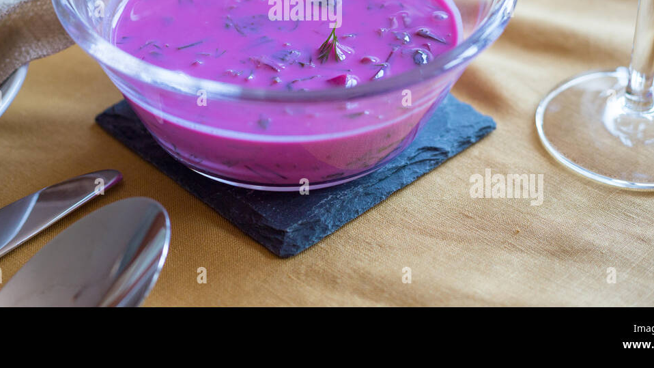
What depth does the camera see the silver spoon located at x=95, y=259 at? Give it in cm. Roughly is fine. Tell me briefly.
I'd estimate 41cm.
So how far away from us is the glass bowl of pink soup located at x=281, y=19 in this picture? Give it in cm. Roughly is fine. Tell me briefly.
Depth: 46cm.
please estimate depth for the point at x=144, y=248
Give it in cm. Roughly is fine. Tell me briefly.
Its depth is about 41cm.
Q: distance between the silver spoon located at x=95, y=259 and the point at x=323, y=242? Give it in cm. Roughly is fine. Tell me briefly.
roughly 7cm
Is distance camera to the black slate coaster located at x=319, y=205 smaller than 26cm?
No.
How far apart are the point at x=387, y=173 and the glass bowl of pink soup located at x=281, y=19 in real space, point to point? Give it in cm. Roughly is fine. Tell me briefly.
Just about 6cm.
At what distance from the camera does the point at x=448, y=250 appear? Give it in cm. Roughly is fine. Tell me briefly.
The camera is 43cm from the point at x=448, y=250.
